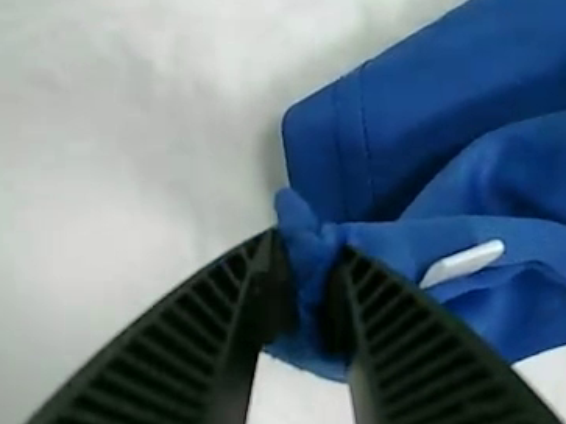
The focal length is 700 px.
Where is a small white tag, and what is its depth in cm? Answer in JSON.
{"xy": [462, 264], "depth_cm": 14.6}
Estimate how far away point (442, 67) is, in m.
0.166
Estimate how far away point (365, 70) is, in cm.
17.0
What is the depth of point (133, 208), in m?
0.191
